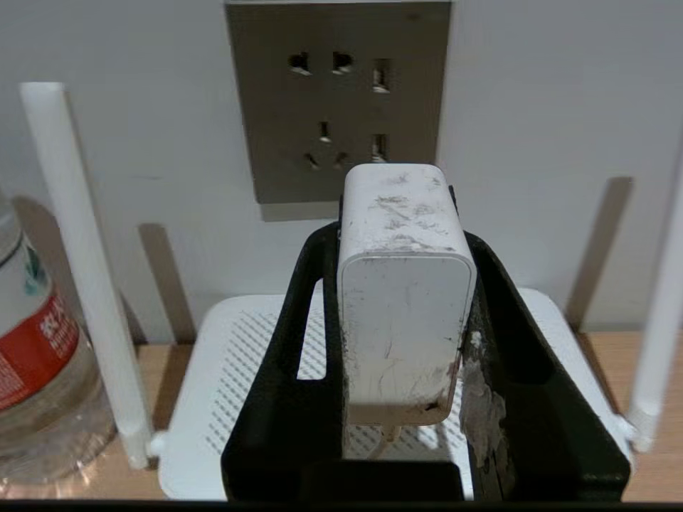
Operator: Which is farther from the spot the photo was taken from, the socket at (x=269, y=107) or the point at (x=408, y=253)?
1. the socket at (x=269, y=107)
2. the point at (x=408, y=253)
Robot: 1. the socket at (x=269, y=107)
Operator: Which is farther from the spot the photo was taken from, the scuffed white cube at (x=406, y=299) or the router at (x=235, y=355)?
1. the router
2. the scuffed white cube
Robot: 1. the router
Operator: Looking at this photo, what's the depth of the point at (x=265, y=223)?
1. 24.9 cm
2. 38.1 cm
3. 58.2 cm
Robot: 1. 24.9 cm
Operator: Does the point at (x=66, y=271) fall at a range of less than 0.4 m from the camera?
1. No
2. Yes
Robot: 2. Yes
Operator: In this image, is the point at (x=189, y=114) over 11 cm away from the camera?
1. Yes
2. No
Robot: 1. Yes
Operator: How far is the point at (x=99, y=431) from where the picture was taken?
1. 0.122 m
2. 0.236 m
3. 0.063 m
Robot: 2. 0.236 m
